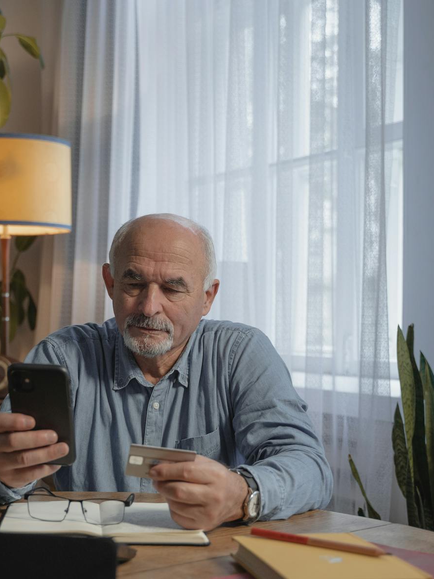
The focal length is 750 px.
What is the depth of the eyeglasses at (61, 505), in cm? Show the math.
Endpoints: (25, 495), (132, 504)
Physical size ≈ 16.6 cm
Size in the image = √((132 − 25)² + (504 − 495)²) = 107 px
Depth = focal length × physical size ÷ size in the image = 750 × 16.6 ÷ 107 = 116.4 cm
